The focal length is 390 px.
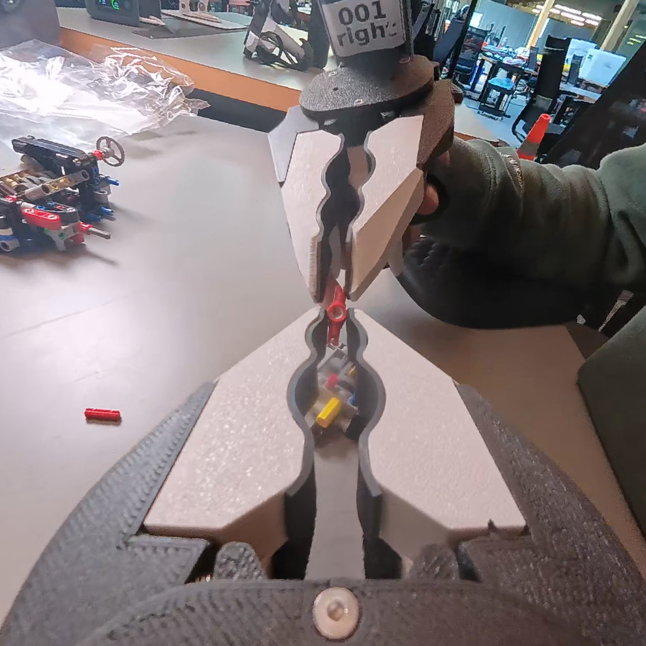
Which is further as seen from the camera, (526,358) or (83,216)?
(83,216)

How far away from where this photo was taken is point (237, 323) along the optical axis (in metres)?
0.268

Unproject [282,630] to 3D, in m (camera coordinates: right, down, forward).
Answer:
(-0.005, 0.039, 0.046)

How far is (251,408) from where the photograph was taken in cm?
8.8

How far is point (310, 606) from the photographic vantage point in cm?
4.8

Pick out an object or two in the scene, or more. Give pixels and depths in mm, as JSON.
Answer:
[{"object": "half-built car chassis", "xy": [28, 201], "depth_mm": 290}, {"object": "grey table", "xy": [28, 336], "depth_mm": 226}]

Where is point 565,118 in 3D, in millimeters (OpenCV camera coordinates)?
(2152, -1777, 3446)

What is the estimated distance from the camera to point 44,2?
515mm

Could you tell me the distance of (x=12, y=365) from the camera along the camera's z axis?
0.685 feet

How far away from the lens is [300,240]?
166 mm

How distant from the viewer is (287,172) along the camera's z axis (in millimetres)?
191

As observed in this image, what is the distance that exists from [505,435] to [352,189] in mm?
173

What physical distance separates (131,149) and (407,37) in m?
0.364

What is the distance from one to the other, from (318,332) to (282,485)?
0.059 meters

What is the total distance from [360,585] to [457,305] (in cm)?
28.5

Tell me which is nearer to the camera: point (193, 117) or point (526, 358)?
point (526, 358)

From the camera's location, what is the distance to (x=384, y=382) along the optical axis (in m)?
0.096

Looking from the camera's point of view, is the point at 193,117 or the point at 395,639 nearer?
the point at 395,639
